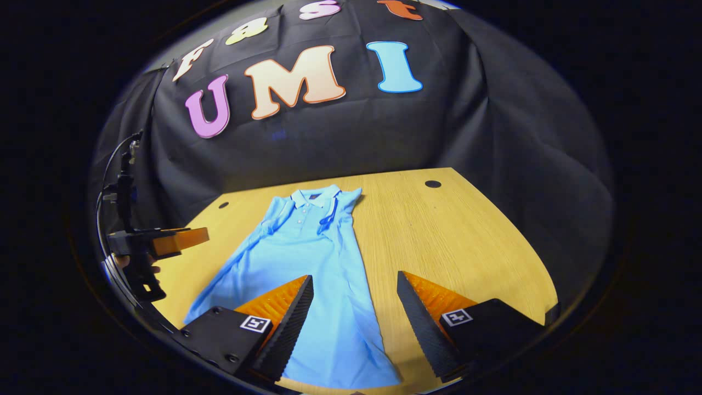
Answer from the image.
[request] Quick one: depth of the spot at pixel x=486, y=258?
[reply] 0.258 m
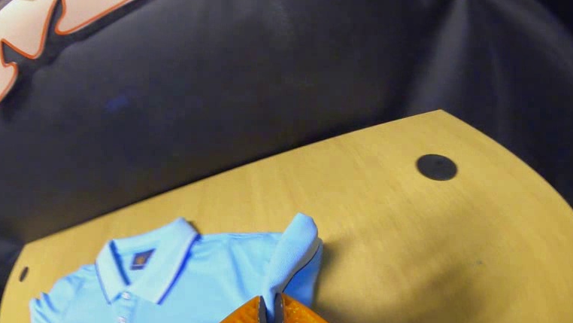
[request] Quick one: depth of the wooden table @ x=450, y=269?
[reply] 0.158 m
